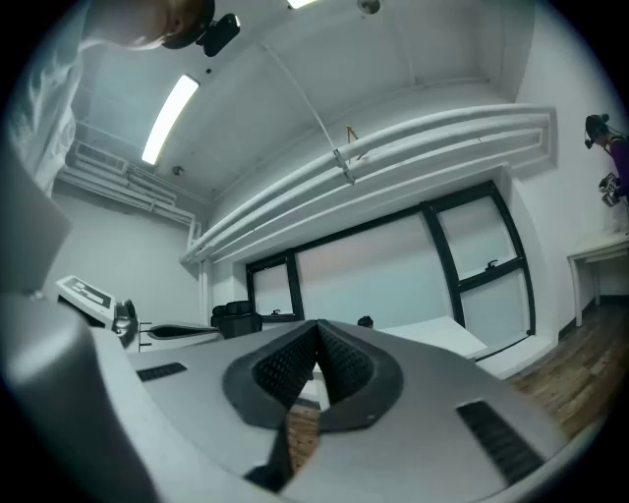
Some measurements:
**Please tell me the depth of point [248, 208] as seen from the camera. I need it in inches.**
51.9 in.

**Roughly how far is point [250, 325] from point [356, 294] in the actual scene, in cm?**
Best guess: 128.3 cm.

